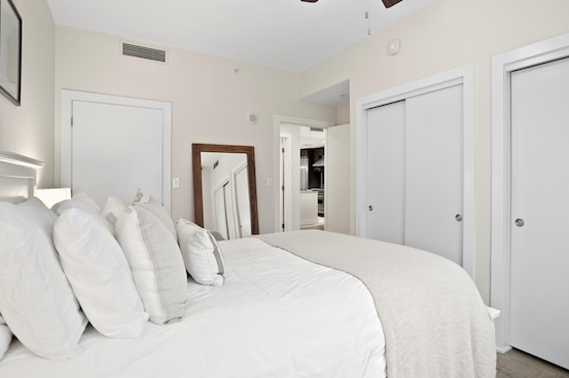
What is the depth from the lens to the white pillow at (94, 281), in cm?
98.0
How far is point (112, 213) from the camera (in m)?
1.659
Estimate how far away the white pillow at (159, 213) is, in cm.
171.0
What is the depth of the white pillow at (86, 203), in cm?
197.0
